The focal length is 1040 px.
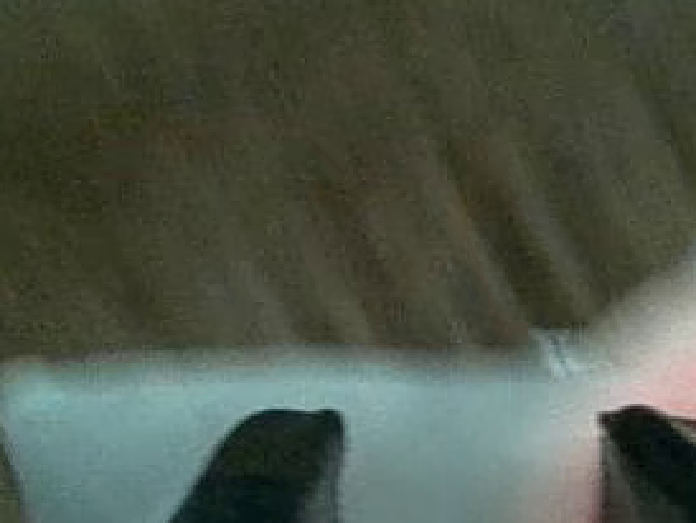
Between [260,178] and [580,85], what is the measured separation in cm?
12.0

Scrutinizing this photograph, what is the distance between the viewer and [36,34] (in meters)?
0.393

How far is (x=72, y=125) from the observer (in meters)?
0.372

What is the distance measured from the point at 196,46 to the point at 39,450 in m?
0.152

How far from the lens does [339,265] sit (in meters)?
0.362

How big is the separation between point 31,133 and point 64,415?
10.2cm

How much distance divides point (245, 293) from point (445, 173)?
0.083m

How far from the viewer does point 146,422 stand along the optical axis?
325 millimetres

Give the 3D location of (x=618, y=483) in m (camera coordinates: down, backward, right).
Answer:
(0.019, -0.086, 0.023)

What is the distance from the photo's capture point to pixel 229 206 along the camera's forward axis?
0.365 metres

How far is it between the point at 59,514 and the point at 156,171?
120 mm

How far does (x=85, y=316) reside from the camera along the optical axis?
0.351 meters

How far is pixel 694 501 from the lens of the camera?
7.2cm

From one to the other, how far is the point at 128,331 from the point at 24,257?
0.142 ft

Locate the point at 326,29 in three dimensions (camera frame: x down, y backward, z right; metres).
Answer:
(-0.083, -0.381, -0.008)

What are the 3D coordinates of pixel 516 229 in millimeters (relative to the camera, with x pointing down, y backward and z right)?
(-11, -372, 60)

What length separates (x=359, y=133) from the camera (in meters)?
0.373

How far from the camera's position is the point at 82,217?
1.183 ft
